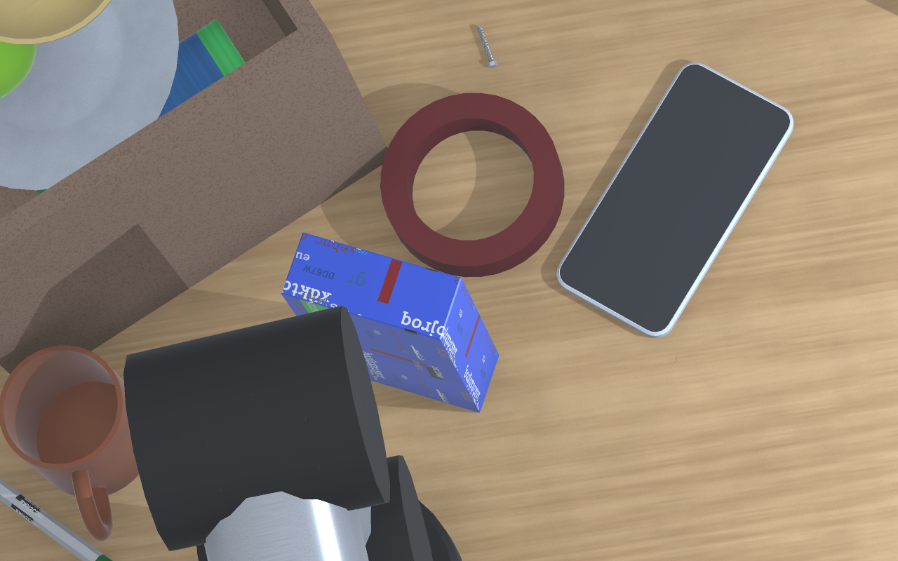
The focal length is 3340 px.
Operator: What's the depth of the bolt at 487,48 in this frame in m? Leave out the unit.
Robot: 2.02
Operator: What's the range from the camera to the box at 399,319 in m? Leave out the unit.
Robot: 1.81
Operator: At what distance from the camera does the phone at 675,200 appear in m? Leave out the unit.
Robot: 1.98
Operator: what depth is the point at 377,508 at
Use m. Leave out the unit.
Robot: 1.80
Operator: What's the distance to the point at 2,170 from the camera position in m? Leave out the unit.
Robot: 1.96
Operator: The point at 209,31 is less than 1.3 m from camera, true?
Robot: no
